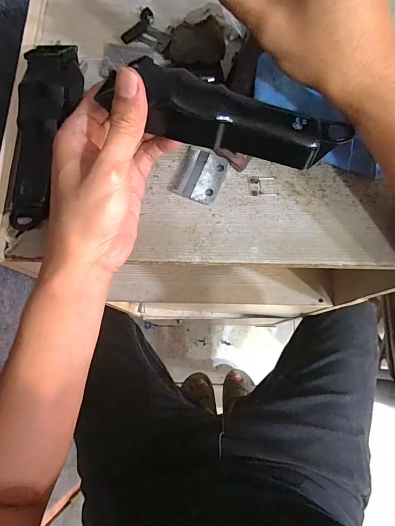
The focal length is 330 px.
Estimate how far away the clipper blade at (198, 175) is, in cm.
29.3
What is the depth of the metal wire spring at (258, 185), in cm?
28.8
